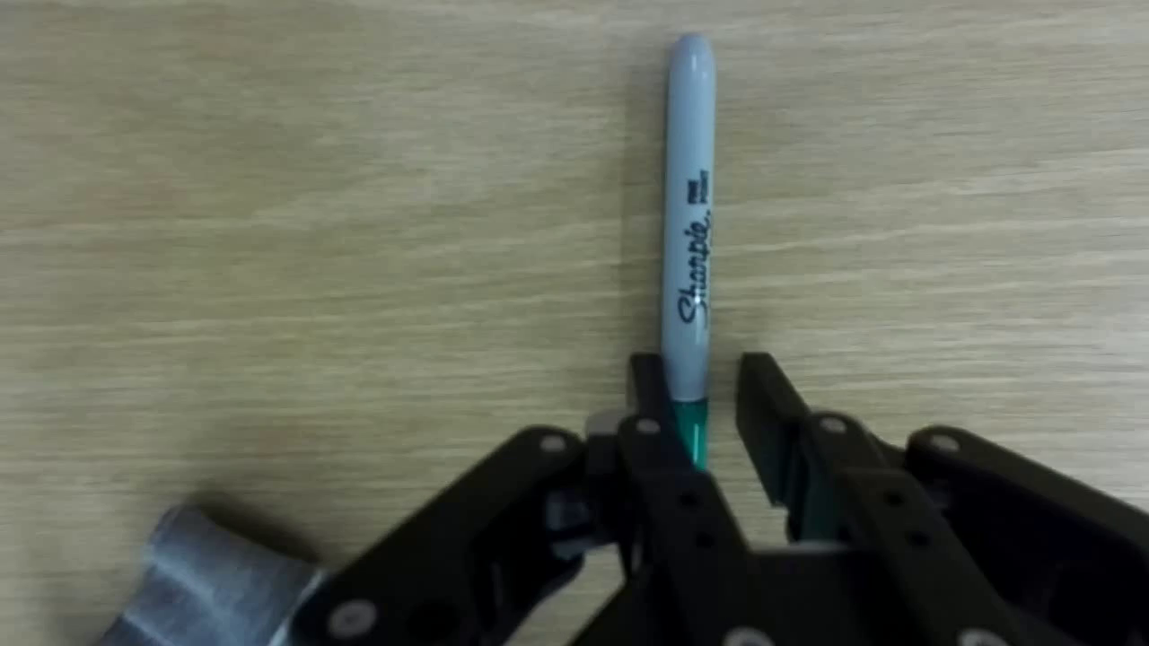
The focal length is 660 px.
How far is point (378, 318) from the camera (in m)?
0.176
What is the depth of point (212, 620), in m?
0.177
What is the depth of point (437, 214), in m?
0.168
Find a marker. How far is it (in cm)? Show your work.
Location: (689, 225)
Edges: (663, 250), (711, 251)
Span in pixels = √((711 − 663)² + (251 − 250)²) = 48 px
Actual span ≈ 1.2 cm
Depth = focal length × actual span ÷ span in pixels = 660 × 1.2 ÷ 48 = 16.5 cm
